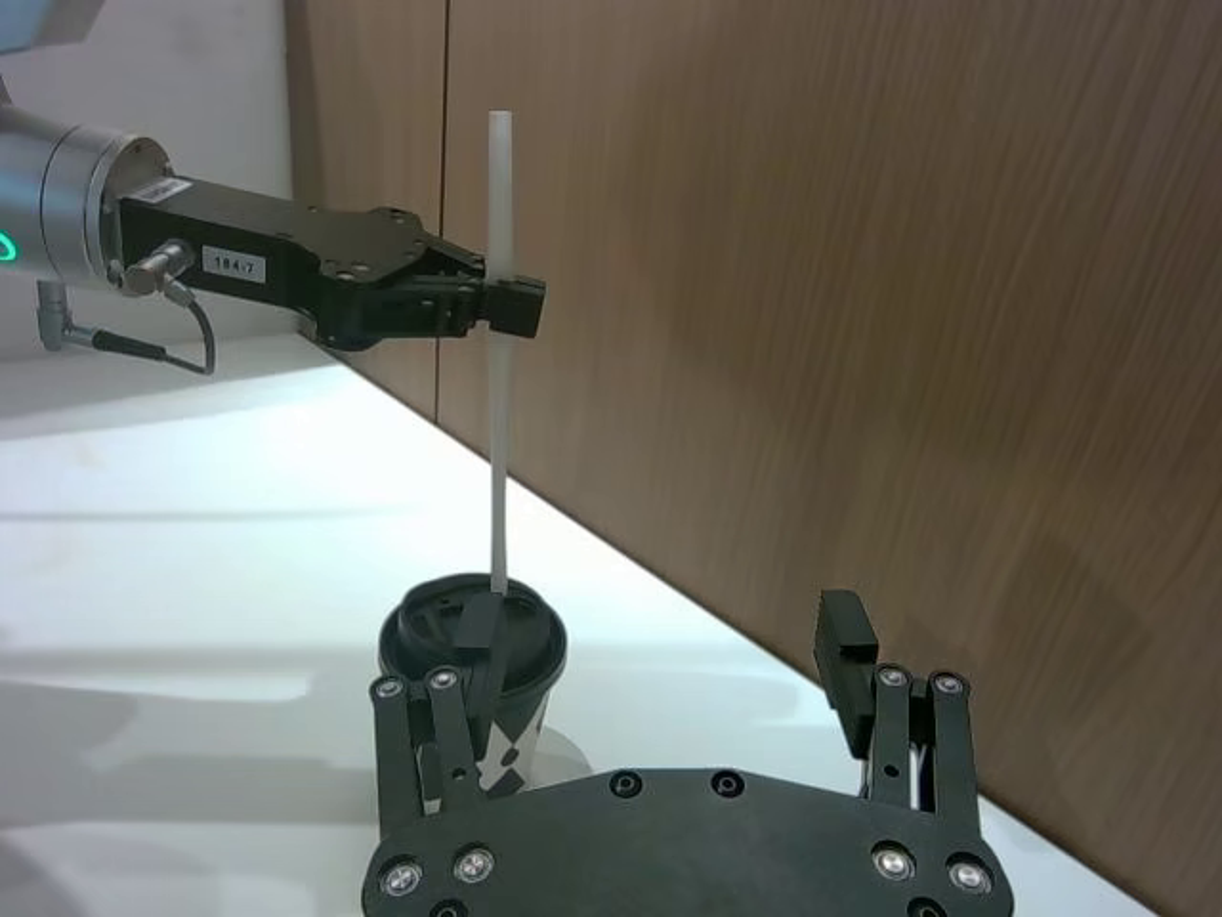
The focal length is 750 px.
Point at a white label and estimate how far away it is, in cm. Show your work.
Location: (222, 262)
Endpoints: (203, 257), (264, 270)
Span in pixels = √((264 - 203)² + (270 - 257)²) = 62 px
Physical span ≈ 2.2 cm
Distance = focal length · physical span / span in pixels = 750 · 2.2 / 62 = 26.6 cm
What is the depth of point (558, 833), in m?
0.107
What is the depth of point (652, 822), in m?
0.108
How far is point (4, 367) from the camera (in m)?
0.812
